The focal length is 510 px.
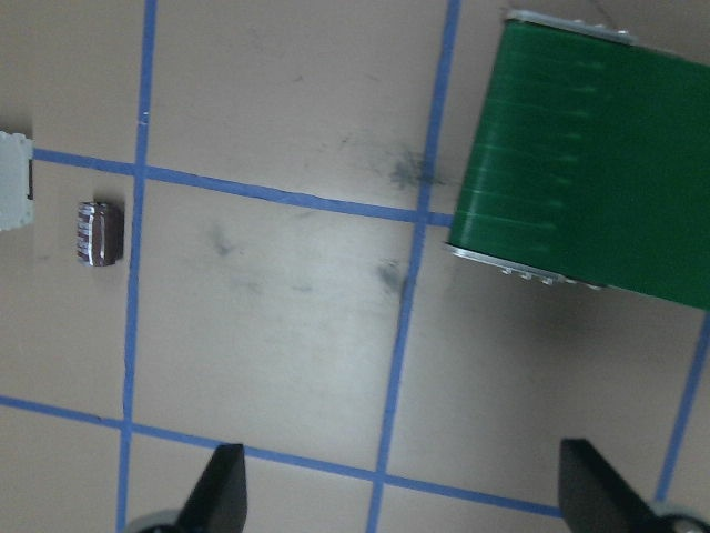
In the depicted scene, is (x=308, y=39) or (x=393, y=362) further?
(x=393, y=362)

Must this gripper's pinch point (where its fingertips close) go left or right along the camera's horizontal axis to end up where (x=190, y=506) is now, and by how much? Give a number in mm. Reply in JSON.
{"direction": "left", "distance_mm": 49}

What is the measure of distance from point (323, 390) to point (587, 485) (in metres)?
0.347

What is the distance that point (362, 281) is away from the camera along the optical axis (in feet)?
1.434

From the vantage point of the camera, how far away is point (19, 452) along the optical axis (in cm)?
50.4

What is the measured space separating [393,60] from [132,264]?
28.4 centimetres

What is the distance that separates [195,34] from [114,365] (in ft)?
0.989

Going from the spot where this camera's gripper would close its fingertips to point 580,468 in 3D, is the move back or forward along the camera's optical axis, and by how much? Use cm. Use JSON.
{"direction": "back", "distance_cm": 2.9}

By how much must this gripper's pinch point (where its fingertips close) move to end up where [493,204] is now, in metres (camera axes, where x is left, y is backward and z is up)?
(-0.078, -0.185, 0.099)

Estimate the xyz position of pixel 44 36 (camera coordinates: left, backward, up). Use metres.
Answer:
(0.264, -0.428, 0.193)

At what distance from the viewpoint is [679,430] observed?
1.415 ft

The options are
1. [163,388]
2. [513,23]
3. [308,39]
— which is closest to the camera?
[513,23]

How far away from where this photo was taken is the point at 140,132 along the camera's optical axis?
434mm

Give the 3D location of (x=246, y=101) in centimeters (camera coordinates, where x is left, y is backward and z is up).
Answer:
(9.3, -42.0, 13.4)

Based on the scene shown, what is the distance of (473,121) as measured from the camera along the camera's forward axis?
404 mm

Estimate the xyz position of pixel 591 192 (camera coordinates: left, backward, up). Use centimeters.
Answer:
(-15.3, -33.9, 4.8)

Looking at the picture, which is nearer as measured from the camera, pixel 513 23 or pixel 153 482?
pixel 513 23

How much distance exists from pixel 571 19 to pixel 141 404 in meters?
0.491

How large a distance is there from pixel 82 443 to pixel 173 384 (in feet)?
0.383

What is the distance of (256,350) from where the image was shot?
1.504ft

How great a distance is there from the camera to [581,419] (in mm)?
438

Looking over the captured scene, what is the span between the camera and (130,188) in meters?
0.444

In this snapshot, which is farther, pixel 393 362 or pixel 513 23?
pixel 393 362

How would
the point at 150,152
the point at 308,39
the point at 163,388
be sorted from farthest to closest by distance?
the point at 163,388
the point at 150,152
the point at 308,39

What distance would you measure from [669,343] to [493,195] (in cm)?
21.2

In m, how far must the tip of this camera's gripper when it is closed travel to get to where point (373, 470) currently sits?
0.332

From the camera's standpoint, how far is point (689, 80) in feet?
1.056
